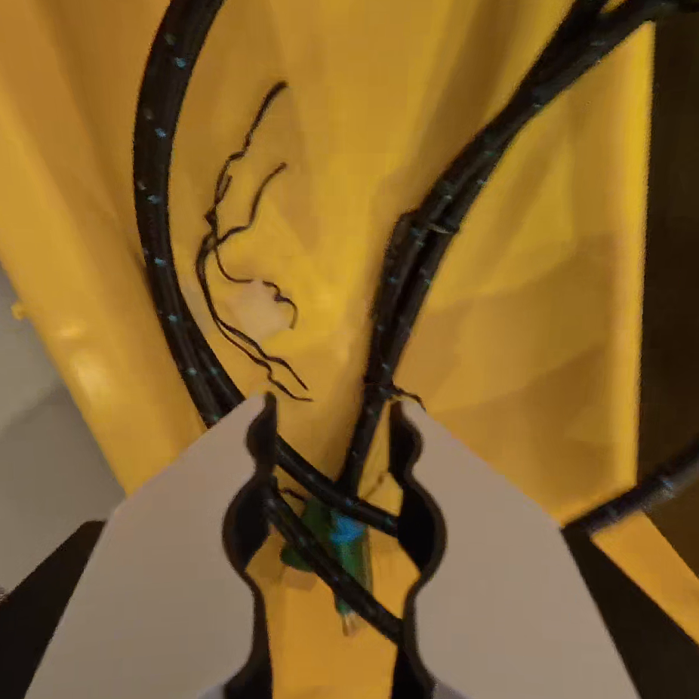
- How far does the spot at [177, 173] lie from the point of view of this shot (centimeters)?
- 16.3 cm
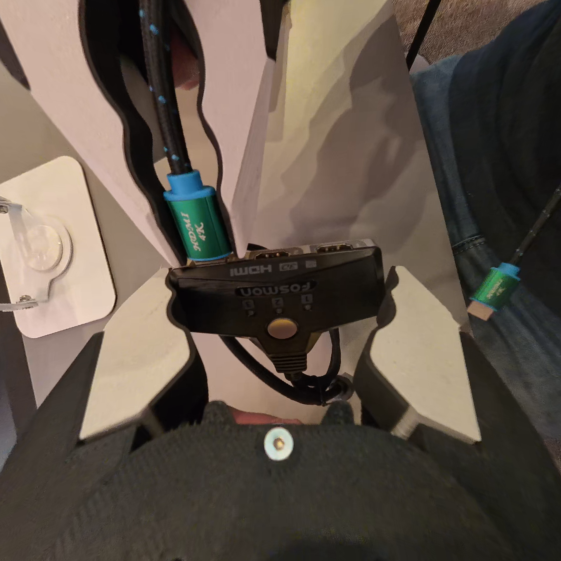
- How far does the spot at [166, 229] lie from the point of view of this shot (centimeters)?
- 8.6 cm
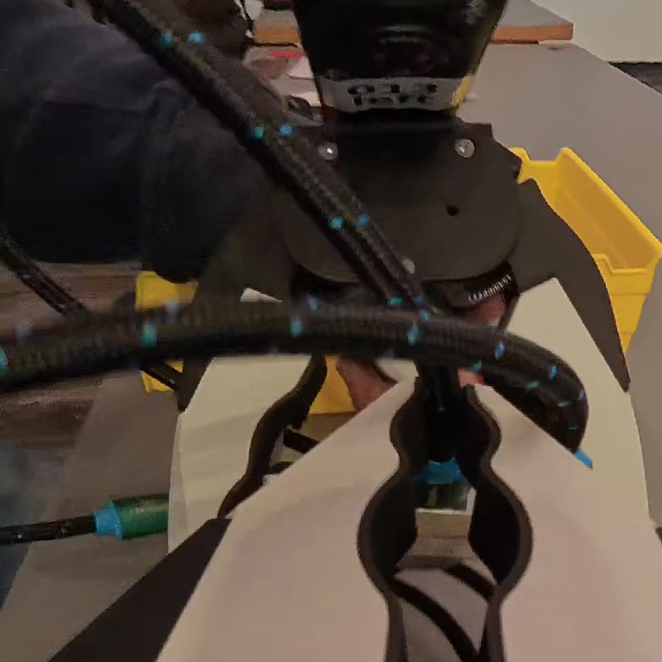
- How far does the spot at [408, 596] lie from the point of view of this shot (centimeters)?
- 29.8 cm
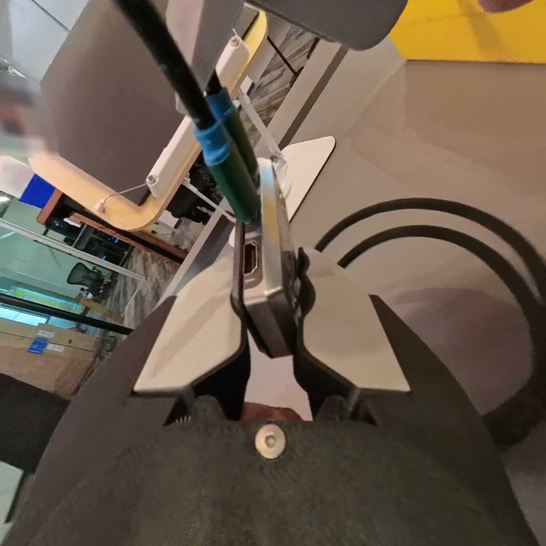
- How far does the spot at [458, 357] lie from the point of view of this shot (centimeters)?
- 15.9 cm
